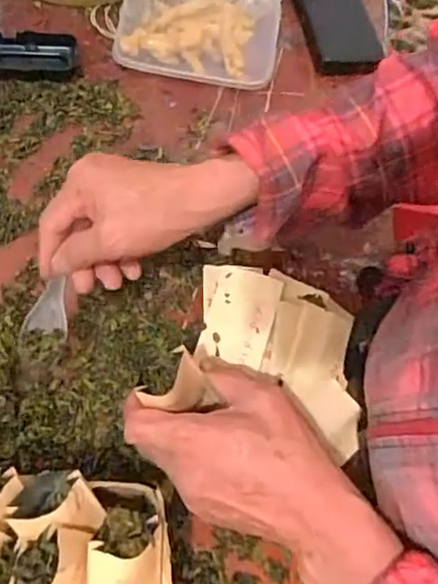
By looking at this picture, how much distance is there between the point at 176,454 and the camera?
0.37 meters

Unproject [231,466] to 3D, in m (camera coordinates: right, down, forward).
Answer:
(0.004, 0.100, 0.363)

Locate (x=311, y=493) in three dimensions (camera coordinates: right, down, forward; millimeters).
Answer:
(49, 112, 363)

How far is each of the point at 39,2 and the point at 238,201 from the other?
16.37 inches

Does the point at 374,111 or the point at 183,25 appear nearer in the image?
the point at 374,111

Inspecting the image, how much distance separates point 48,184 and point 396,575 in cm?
39.8

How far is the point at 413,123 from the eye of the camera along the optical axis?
384mm

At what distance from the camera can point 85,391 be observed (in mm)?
459

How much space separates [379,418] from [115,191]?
21.2 cm

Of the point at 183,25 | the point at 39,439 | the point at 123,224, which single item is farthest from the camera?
the point at 183,25

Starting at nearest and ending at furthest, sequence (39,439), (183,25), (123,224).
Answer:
1. (123,224)
2. (39,439)
3. (183,25)

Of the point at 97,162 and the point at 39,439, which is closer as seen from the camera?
the point at 97,162

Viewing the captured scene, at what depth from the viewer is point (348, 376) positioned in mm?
493

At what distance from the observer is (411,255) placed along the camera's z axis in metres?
0.53

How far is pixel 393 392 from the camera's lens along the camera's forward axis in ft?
1.20

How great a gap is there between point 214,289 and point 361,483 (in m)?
0.18

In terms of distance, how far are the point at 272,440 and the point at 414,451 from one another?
0.08 meters

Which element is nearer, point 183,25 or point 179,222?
point 179,222

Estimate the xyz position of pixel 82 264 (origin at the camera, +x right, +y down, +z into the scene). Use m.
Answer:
(-0.096, -0.021, 0.386)

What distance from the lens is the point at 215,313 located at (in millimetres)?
490

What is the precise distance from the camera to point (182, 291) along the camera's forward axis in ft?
1.66

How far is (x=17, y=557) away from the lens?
0.34 metres

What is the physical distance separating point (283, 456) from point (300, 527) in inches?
1.52
